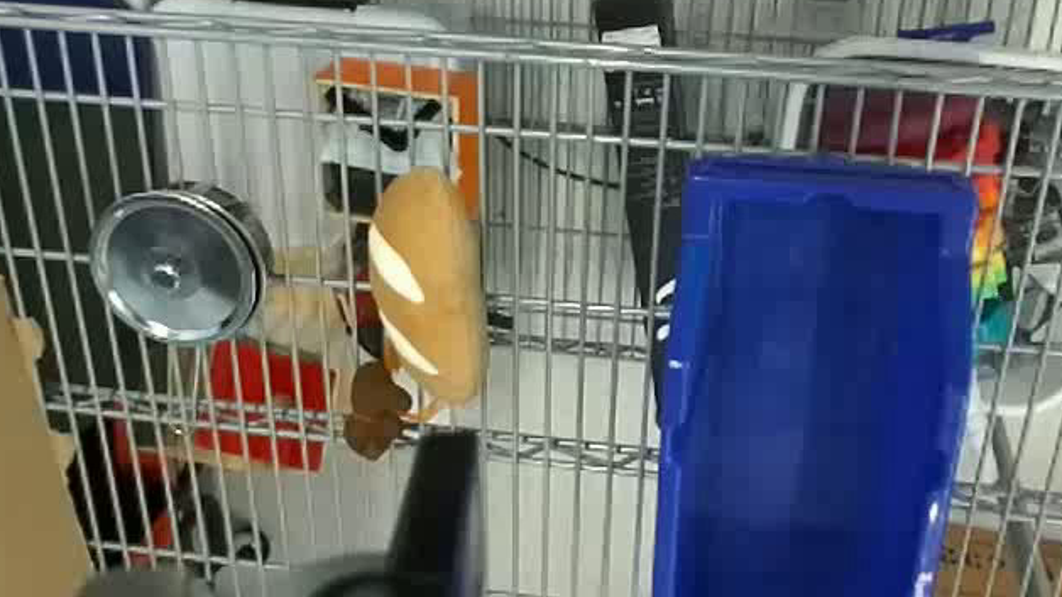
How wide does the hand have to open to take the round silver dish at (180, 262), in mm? 104 mm
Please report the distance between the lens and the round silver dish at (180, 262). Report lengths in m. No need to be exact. 0.71 m
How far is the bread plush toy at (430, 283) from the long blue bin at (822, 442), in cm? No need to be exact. 24 cm
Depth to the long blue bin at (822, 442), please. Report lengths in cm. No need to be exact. 71 cm
